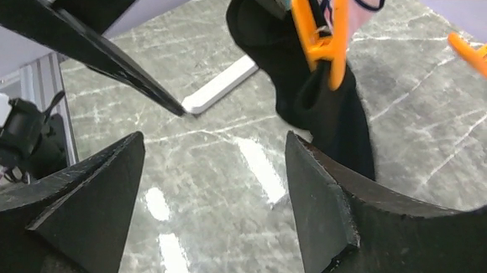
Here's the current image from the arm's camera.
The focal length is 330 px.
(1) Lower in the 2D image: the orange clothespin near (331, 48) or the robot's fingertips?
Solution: The robot's fingertips.
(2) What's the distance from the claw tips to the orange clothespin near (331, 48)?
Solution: Roughly 3.3 in.
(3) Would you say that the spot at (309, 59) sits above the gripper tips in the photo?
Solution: Yes.
